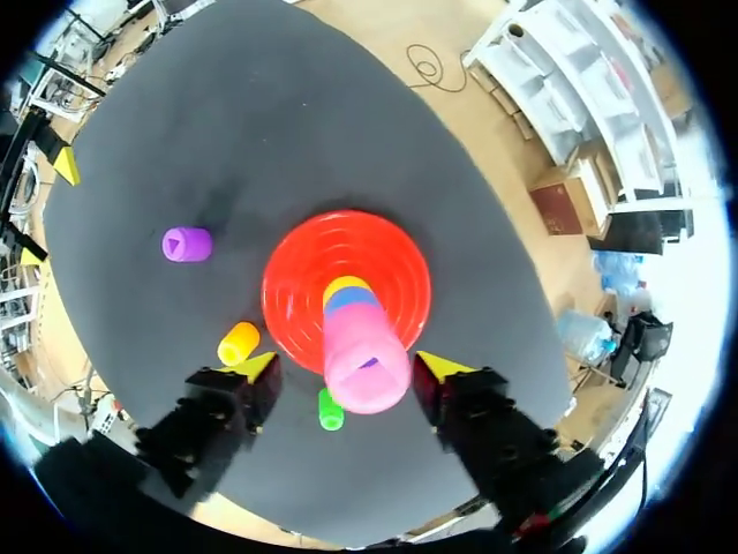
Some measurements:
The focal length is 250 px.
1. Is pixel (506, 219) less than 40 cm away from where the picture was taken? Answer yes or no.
Yes
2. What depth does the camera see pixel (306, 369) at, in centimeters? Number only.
25.7
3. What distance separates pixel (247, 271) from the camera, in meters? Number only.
0.240
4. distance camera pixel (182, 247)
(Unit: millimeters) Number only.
182
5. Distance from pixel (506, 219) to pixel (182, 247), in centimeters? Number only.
35.8
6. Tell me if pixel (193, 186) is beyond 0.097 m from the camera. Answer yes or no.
Yes
